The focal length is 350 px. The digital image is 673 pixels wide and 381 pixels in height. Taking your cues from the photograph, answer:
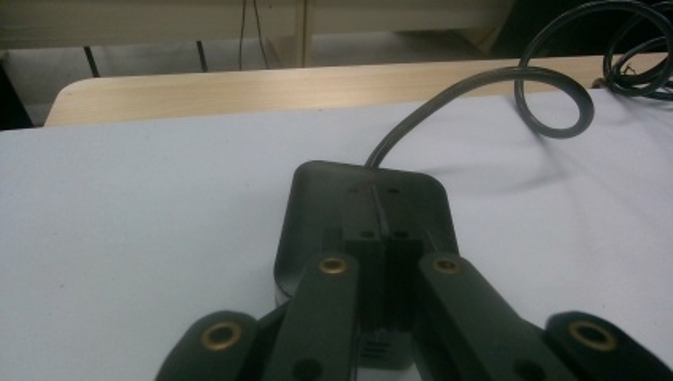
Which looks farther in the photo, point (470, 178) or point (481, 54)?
point (481, 54)

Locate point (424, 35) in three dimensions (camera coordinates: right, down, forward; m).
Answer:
(0.512, -0.907, 2.006)

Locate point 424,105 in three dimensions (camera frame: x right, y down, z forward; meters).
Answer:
(0.049, -0.048, 0.193)

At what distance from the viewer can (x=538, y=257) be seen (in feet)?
0.62

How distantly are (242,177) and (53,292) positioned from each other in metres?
0.10

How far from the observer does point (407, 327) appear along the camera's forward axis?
0.265ft

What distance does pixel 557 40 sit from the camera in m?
1.18

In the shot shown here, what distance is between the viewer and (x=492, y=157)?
9.66 inches

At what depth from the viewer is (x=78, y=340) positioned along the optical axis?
13.8 centimetres

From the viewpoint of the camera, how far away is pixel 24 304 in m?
0.15

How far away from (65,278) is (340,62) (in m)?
1.68

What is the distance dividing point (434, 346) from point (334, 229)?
3.8 centimetres

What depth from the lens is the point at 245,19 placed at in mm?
1218

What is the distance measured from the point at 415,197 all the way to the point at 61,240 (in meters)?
0.17

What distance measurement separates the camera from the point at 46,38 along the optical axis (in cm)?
109.5

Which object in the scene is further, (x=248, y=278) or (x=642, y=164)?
(x=642, y=164)

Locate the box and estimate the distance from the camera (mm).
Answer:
(334, 191), 124 mm

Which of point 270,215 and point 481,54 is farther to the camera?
point 481,54
